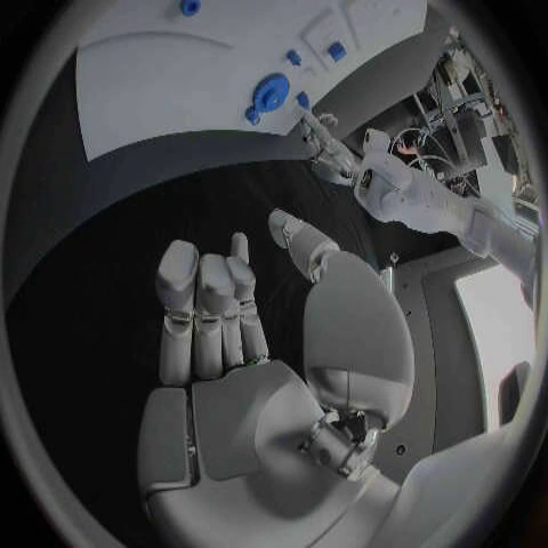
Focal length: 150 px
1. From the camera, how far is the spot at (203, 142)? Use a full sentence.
The spot at (203, 142) sits 205 mm from the camera.
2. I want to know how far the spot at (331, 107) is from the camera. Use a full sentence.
In camera coordinates, the spot at (331, 107) has a depth of 294 mm.
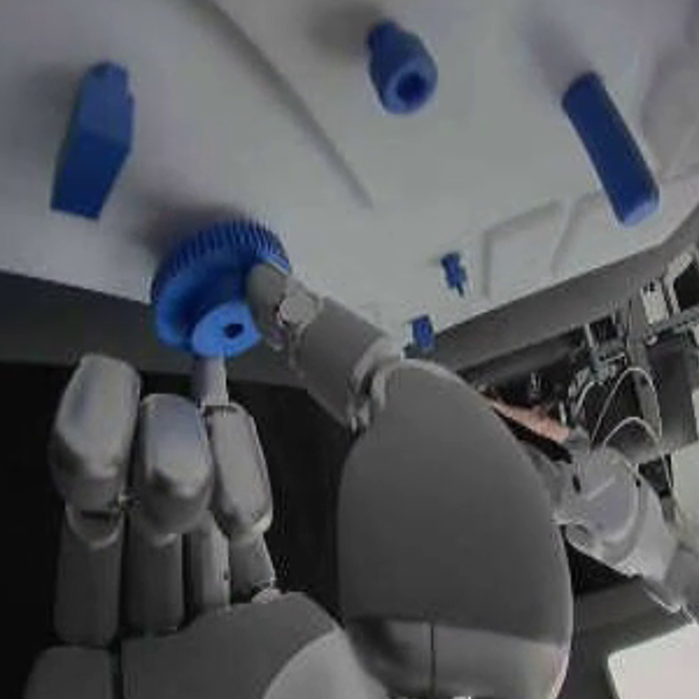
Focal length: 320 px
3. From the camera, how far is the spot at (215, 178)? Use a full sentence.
The spot at (215, 178) sits 98 mm from the camera.
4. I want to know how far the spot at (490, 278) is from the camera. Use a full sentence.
In camera coordinates, the spot at (490, 278) has a depth of 237 mm.
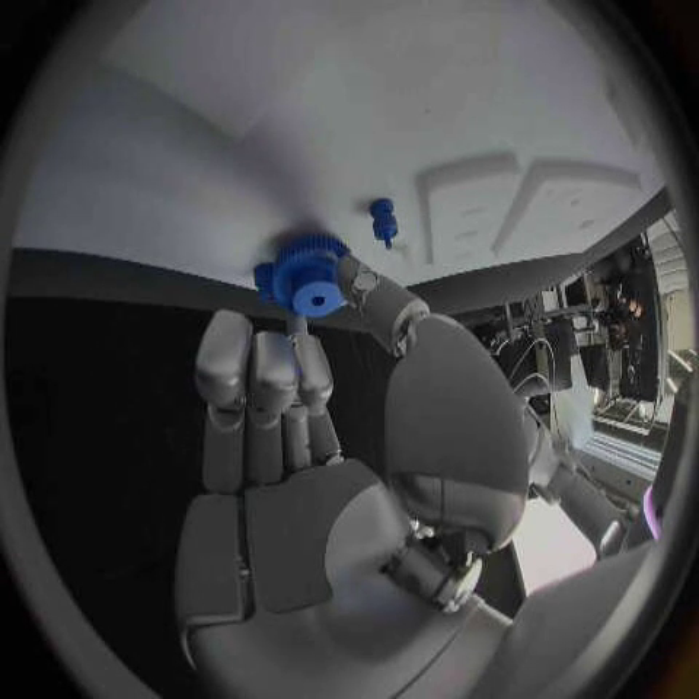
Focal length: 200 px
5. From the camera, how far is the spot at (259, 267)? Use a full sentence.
The spot at (259, 267) sits 139 mm from the camera.
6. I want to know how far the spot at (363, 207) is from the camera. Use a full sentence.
In camera coordinates, the spot at (363, 207) has a depth of 102 mm.
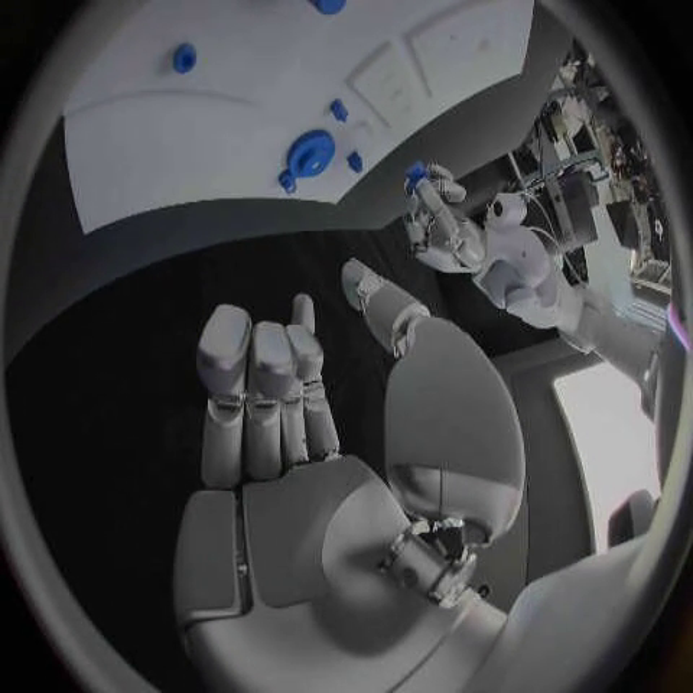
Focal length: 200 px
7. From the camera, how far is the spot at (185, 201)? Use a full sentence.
The spot at (185, 201) sits 145 mm from the camera.
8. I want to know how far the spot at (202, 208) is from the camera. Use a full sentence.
In camera coordinates, the spot at (202, 208) has a depth of 175 mm.
